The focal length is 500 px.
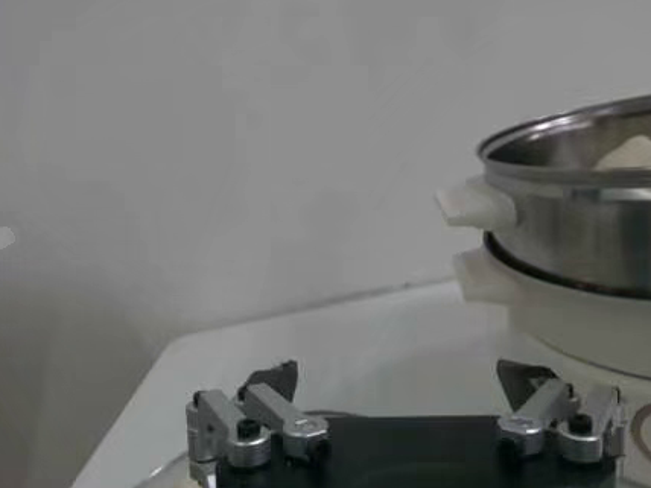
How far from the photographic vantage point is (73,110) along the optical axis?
668 mm

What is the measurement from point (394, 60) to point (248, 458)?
1.840 feet

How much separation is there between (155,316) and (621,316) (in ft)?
2.071

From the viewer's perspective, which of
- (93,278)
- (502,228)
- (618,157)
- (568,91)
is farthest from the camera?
(93,278)

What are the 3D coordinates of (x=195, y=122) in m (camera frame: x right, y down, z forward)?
(-0.165, -0.155, 0.661)

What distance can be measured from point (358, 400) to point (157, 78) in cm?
46.3

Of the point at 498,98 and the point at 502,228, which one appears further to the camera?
the point at 498,98

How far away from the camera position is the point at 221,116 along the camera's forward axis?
656mm

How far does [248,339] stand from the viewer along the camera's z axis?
663mm

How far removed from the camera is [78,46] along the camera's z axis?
0.645 metres

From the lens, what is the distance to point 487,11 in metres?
0.593

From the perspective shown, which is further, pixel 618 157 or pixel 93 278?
pixel 93 278

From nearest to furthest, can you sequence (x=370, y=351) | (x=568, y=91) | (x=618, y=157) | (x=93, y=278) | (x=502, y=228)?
(x=502, y=228), (x=618, y=157), (x=370, y=351), (x=568, y=91), (x=93, y=278)

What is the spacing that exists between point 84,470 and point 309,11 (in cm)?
55.1

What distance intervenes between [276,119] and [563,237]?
1.467 ft

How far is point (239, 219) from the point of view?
2.275 ft

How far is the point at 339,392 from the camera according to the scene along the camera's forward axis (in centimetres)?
50.2

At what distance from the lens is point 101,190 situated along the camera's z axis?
69.5 centimetres

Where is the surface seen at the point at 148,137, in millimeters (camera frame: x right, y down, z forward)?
(-227, -137, 670)

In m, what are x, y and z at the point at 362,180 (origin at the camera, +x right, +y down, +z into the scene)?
(0.051, -0.084, 0.666)

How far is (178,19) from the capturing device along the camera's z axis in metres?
0.626

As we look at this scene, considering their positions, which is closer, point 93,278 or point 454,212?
point 454,212

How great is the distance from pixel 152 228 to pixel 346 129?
0.970 feet
